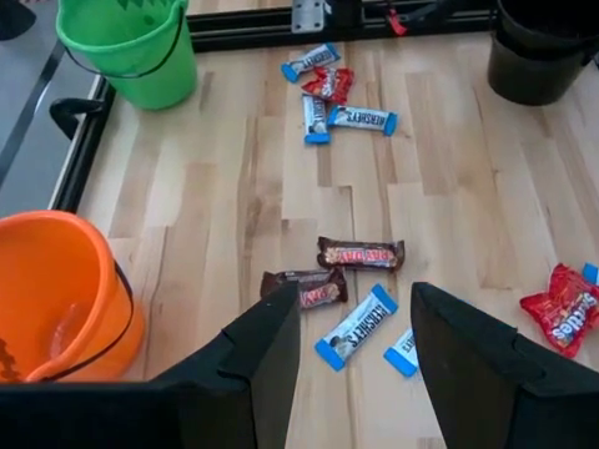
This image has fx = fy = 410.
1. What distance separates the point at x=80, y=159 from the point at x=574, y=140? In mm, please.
656mm.
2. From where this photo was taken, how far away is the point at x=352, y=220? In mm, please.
482mm.
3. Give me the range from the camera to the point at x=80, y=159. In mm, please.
564mm.
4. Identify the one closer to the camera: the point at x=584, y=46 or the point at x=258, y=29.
The point at x=584, y=46.
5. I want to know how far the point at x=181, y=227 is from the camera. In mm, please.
508mm.
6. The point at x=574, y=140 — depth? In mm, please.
500mm.
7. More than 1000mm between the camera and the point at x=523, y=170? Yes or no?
No.
